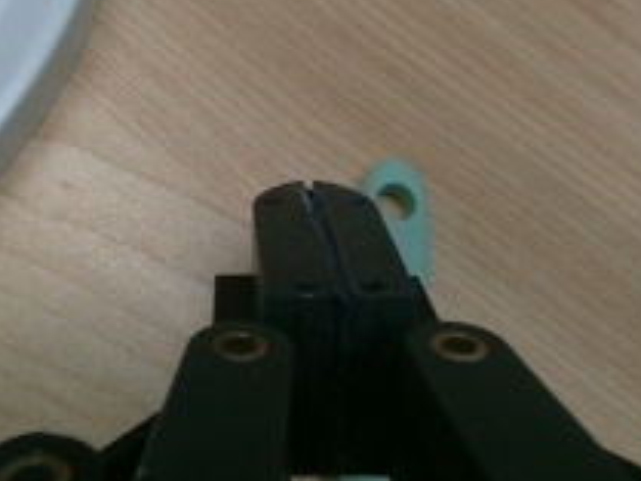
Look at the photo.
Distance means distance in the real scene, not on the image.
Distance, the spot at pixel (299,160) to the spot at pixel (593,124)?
Best guess: 0.065 metres.

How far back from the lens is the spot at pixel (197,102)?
About 0.129 metres.

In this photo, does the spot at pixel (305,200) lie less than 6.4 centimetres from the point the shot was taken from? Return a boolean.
False

